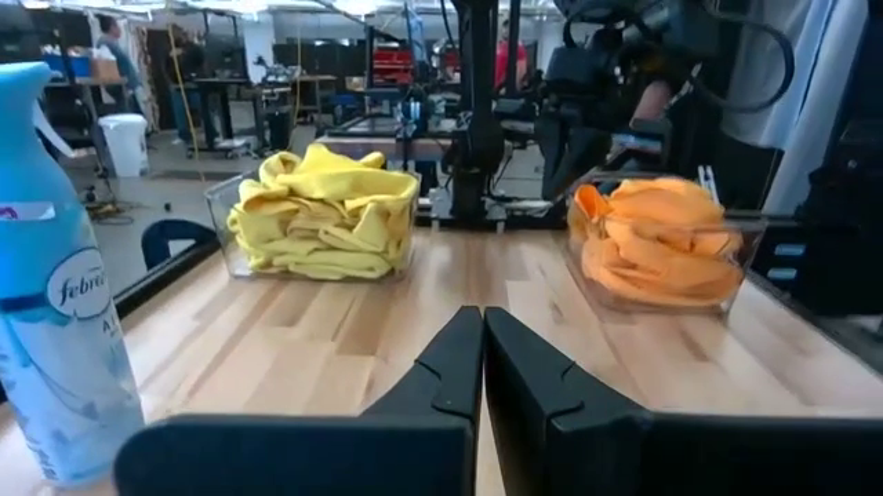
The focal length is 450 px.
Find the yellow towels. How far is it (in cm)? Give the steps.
Pixel: (324, 214)
Edges: (238, 202), (411, 221)
Apparent size = √((411 - 238)² + (221 - 202)²) = 174 px
True size ≈ 20.5 cm
Depth = focal length × true size / apparent size = 450 × 20.5 / 174 = 53.0 cm
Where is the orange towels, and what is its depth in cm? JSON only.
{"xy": [660, 248], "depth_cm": 47.6}
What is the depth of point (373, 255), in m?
0.56
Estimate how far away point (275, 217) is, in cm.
53.0
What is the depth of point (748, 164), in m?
2.53
